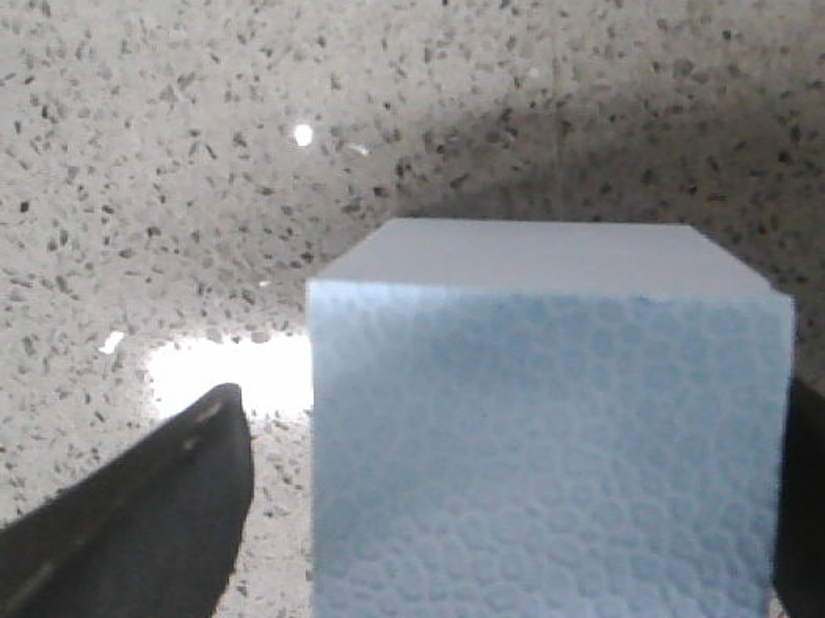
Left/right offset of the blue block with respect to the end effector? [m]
Right by 0.004 m
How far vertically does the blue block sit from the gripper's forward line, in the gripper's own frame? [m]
Up by 0.016 m
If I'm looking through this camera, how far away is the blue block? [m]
Roughly 0.096 m
